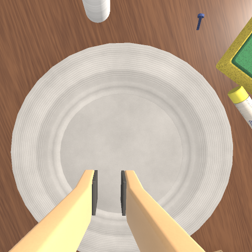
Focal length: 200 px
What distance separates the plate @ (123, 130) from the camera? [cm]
~25.2 cm.
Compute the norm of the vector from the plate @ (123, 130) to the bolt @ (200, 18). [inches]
~6.3 in.
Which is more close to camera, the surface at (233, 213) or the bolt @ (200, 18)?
The bolt @ (200, 18).
